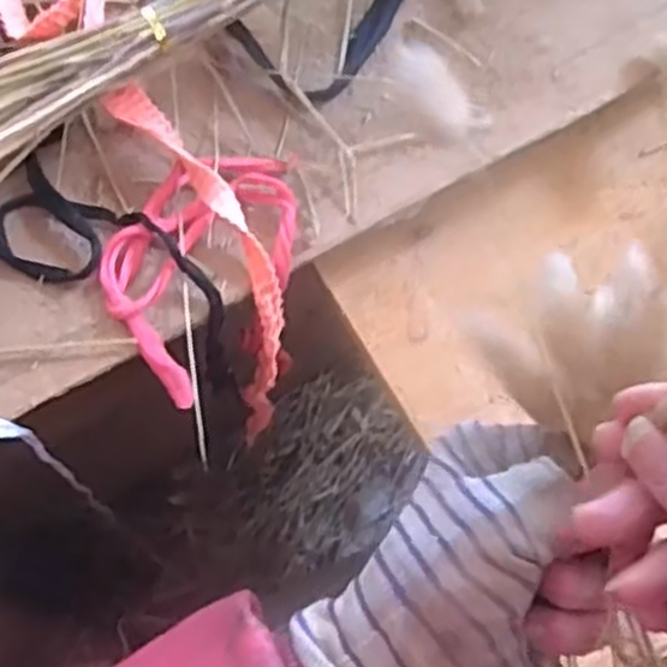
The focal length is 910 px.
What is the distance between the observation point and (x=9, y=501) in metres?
0.632

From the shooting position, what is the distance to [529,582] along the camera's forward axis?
286mm

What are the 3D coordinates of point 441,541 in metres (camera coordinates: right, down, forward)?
(0.033, 0.065, 0.289)

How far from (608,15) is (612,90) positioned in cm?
4.5

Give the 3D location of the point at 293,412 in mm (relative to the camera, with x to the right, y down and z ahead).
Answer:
(-42, 81, 927)

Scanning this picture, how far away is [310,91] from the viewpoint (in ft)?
1.422

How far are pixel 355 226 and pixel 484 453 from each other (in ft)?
0.481

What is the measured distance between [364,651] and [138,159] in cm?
24.3

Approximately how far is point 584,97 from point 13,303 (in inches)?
11.24

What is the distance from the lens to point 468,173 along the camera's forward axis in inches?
17.28

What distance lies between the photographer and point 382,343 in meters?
0.435

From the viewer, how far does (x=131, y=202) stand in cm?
40.9

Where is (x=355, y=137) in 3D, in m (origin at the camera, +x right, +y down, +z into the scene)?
(0.009, -0.092, 0.436)

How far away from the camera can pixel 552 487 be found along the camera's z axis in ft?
0.967

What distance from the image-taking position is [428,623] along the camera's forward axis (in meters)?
0.291

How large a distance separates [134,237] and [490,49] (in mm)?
200

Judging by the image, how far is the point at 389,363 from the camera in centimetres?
43.3

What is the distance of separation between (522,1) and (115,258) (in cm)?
24.6

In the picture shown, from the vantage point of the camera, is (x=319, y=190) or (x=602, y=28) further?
(x=602, y=28)
